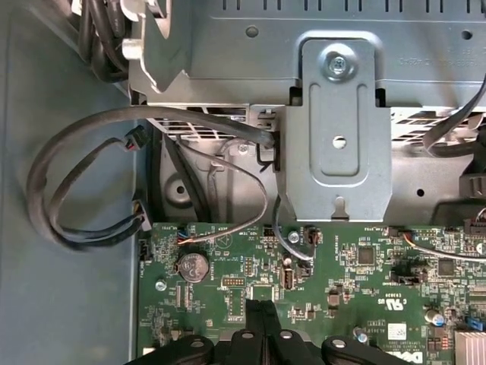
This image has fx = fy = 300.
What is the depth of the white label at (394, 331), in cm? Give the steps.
True span: about 1.4 cm
Edges: (387, 331), (406, 331)
Span in the image = 406 - 387 = 19 px
Distance = focal length * true span / span in the image = 300 * 1.4 / 19 = 22.1 cm
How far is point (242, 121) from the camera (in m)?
0.157
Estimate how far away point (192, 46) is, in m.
0.137
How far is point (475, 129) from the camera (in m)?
0.175
